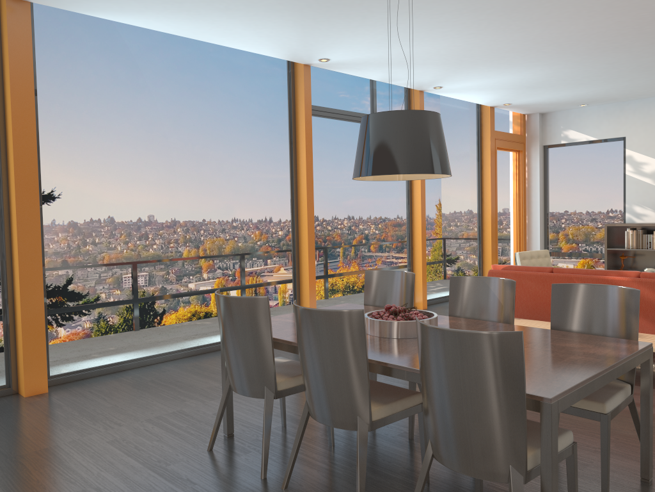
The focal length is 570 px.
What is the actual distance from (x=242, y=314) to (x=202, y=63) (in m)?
3.63

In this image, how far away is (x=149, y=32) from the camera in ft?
17.8

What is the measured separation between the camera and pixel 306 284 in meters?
6.70

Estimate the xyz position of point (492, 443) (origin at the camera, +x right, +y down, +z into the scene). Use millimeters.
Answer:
(609, 748, 2098)

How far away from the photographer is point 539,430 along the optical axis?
237 cm

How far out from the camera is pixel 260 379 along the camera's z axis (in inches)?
124

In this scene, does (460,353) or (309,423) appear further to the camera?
(309,423)

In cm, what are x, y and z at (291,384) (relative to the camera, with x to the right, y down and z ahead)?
(-21, 81, 323)

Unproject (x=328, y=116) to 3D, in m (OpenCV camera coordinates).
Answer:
(0.01, -1.55, 7.09)

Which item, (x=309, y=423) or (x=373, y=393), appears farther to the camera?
(x=309, y=423)

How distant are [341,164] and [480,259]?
3.62 m

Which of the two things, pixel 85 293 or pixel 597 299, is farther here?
pixel 85 293

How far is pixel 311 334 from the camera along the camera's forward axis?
8.75 ft

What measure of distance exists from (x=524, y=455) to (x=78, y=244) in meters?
4.19

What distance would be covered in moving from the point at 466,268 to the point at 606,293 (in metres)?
6.23

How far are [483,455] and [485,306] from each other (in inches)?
67.6

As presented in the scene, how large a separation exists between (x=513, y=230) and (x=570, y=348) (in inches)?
309

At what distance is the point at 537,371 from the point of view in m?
2.41

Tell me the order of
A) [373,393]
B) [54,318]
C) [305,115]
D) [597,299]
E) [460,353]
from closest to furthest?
[460,353]
[373,393]
[597,299]
[54,318]
[305,115]

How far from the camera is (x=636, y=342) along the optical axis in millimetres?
2901

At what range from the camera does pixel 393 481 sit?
2.97 meters

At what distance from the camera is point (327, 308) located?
4186 mm

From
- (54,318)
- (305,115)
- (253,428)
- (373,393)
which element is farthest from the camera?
(305,115)
